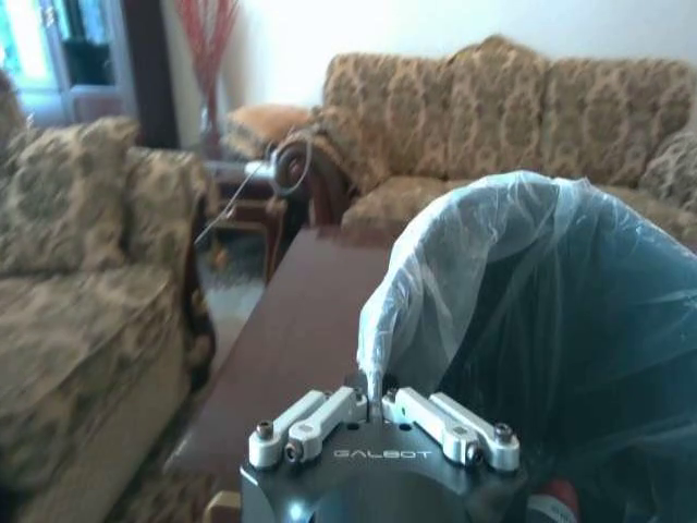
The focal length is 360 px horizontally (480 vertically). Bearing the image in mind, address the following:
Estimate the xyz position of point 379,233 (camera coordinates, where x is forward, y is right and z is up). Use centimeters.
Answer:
(125.3, 9.3, 8.1)

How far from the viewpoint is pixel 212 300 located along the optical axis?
1918 mm

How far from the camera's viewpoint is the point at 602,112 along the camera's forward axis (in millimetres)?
1941

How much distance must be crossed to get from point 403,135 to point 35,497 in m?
1.91

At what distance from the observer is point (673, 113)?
191.1 cm

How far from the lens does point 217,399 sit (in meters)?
0.56

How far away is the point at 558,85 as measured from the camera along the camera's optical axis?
1.98m

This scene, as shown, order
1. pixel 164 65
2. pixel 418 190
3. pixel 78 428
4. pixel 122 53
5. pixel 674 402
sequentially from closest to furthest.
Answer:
pixel 674 402 → pixel 78 428 → pixel 418 190 → pixel 122 53 → pixel 164 65

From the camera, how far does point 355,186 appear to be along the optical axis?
1.73m

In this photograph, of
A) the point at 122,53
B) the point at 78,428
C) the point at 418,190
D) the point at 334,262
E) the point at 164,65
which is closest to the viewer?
the point at 78,428

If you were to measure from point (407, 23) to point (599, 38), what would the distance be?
1.17 meters

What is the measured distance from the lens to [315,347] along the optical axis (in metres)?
0.68

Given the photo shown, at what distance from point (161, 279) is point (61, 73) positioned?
1945 mm

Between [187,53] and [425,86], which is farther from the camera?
[187,53]

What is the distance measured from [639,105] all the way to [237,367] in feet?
7.63

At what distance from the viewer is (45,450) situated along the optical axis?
0.70 metres

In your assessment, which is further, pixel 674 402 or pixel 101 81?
pixel 101 81

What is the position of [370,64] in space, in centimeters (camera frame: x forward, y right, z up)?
(207.5, 10.4, 87.7)

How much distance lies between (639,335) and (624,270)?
1.55 inches

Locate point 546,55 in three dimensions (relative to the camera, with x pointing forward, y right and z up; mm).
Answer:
(2198, 1206, 979)

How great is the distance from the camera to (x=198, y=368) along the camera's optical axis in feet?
4.36

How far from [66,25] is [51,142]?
1541 mm

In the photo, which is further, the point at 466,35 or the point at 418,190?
the point at 466,35
